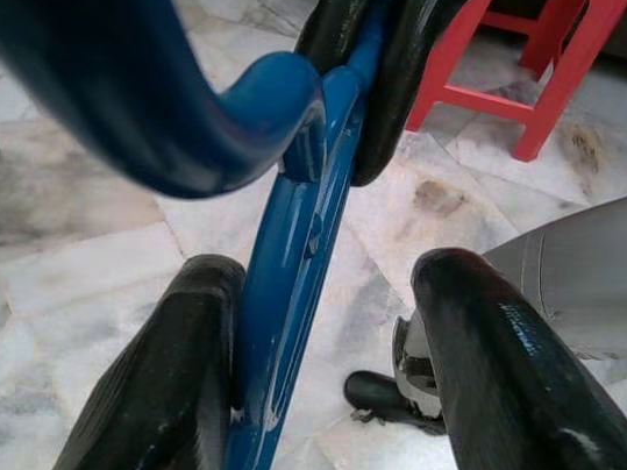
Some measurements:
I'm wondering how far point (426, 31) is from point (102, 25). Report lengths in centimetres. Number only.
9.3
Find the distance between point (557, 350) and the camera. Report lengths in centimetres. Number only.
6.4
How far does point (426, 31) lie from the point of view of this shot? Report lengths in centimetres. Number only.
12.0
